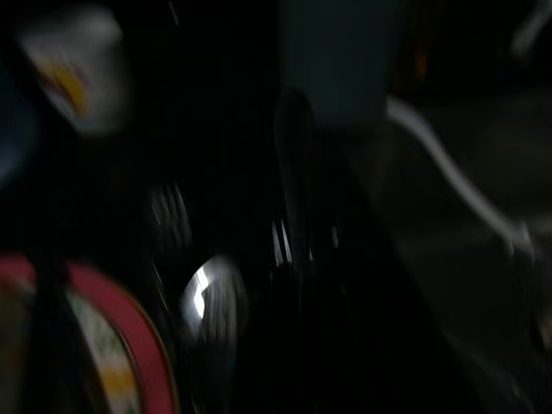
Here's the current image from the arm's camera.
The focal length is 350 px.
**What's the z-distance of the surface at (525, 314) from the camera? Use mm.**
432 mm.

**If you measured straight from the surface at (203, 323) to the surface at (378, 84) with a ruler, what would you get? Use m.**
0.266 m.

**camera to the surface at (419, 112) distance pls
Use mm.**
381 mm.

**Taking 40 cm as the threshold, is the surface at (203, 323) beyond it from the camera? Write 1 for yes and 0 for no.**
0

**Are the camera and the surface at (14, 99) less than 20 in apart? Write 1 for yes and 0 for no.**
1

